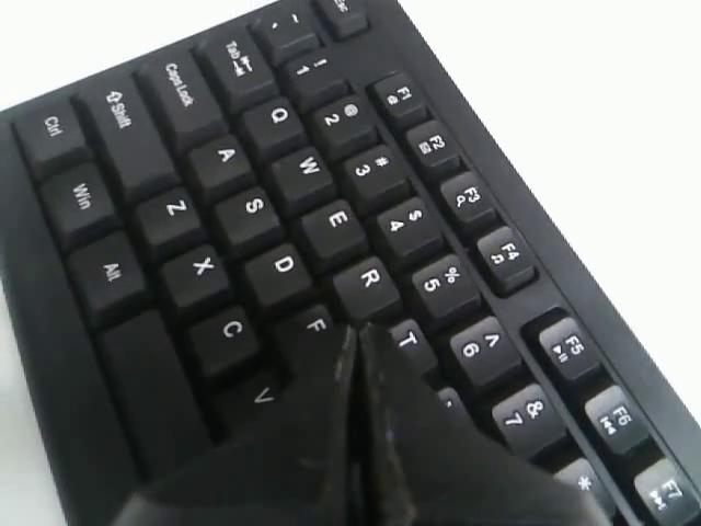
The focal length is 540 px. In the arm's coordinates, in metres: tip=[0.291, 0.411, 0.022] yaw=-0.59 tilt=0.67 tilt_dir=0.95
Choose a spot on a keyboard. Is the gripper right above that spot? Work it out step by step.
Keyboard: at (246, 186)
Going straight down, the gripper lands at: (353, 395)
Offset right in the picture ≈ -0.031 m
Offset up in the picture ≈ 0.057 m
Picture right, in the arm's axes = (cos(yaw), sin(yaw)) = (cos(-0.59), sin(-0.59)) = (0.831, -0.556)
Picture up, in the arm's axes = (-sin(yaw), cos(yaw)) = (0.556, 0.831)
Move = offset right × picture right + offset up × picture up = -0.031 × (0.831, -0.556) + 0.057 × (0.556, 0.831) = (0.006, 0.065) m
Target = tip + move = (0.291, 0.411) + (0.006, 0.065) = (0.297, 0.476) m
Length of the move = √(0.006² + 0.065²) = 0.065 m
Lined up (within 0.02 m)? 0.065 ≥ 0.02, so no
